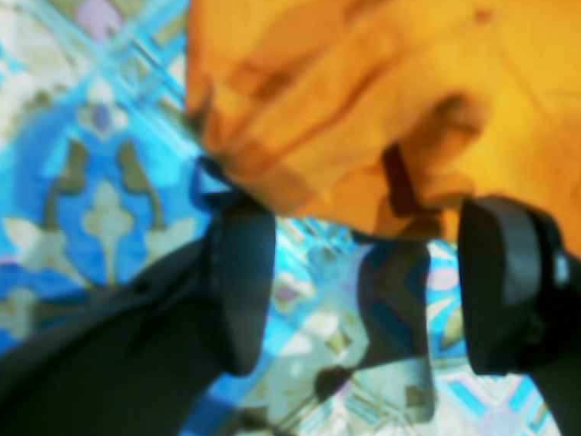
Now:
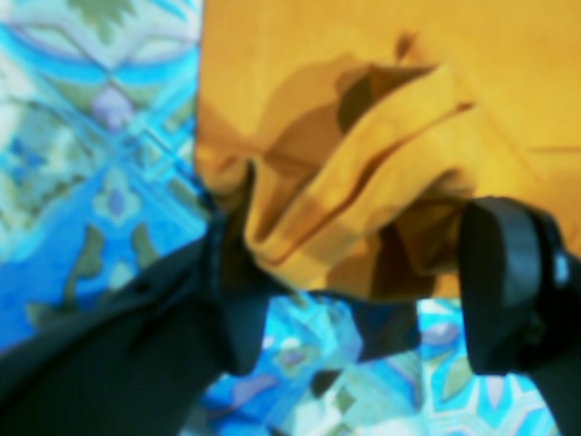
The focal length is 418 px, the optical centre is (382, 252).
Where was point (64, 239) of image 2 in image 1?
[47, 151]
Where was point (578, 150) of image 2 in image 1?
out of view
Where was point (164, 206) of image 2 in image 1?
[152, 125]
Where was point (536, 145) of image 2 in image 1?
[547, 84]
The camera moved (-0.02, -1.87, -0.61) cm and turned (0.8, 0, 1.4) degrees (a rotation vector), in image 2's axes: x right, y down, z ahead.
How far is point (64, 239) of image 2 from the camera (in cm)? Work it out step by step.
Match in image 1: (47, 151)
Lens distortion: small
Corrected for the turn = (47, 151) rotated by (-0.8, 0, -1.4) degrees = (46, 165)
Parallax in y = 165 - 239 = -74 px
Pixels from centre = 165 - 252 = -87 px
Depth = (focal length * move down - pixels from centre * move ahead) / parallax = (418 * (-1.87) - (-87) * (-0.61)) / (-74) = (-781.66 - 53.07) / (-74) = -834.73 / (-74) = 11.3 cm
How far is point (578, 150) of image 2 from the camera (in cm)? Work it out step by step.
Match in image 1: out of view, so can't triangulate
Depth ≈ 15.5 cm
